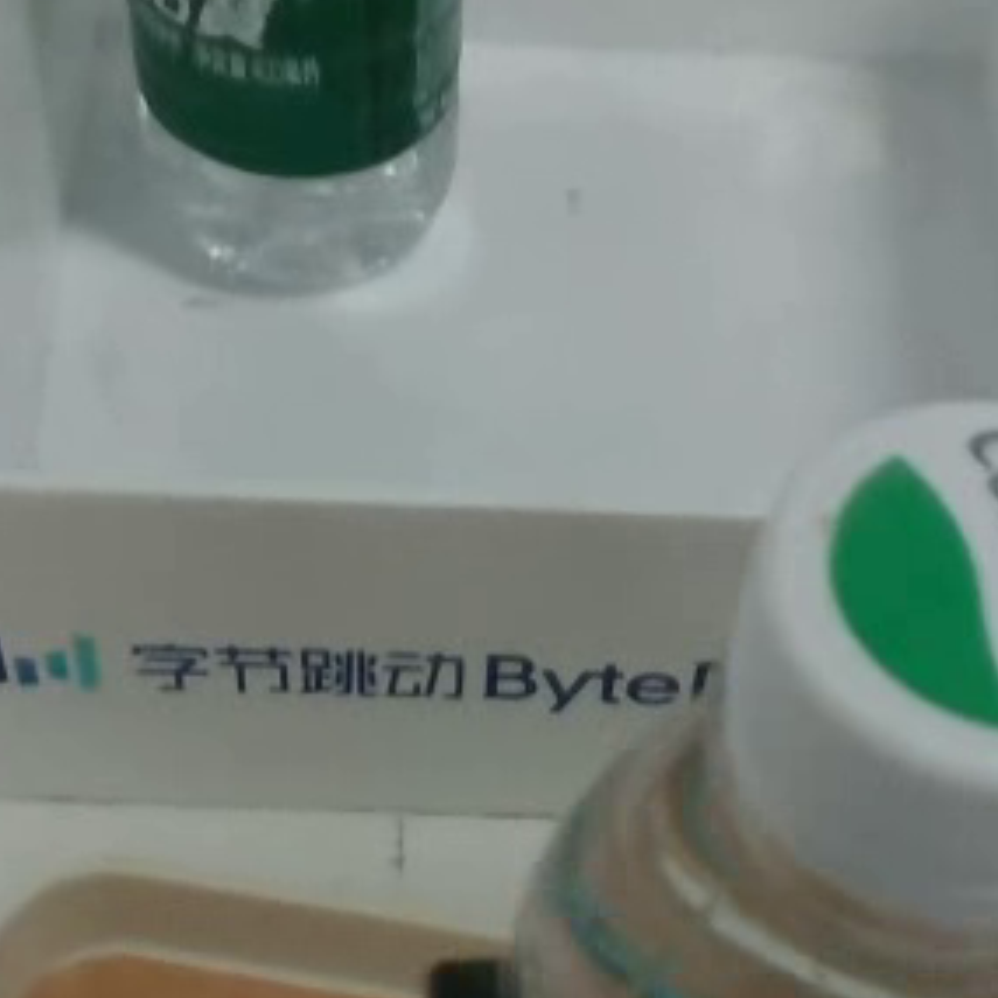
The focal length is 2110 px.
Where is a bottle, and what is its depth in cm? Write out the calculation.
Location: (299, 85)
Edge pixels: (141, 127), (456, 127)
Size in the image = 456 - 141 = 315 px
True size ~ 5.8 cm
Depth = focal length * true size / size in the image = 2110 * 5.8 / 315 = 38.9 cm
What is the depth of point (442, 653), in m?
0.317
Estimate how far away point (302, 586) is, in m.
0.304
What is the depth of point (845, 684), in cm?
13.3
